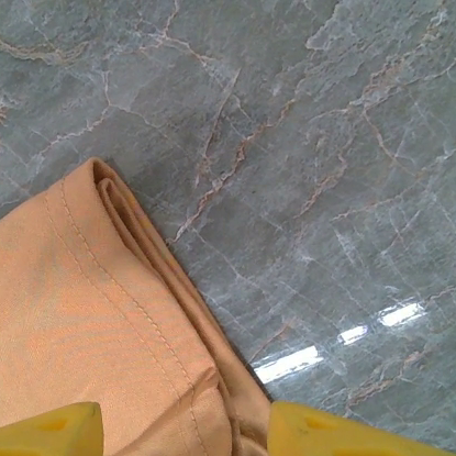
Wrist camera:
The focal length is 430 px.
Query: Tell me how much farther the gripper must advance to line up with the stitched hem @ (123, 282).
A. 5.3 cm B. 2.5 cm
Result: A
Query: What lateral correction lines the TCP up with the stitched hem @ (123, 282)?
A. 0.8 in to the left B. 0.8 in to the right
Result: A
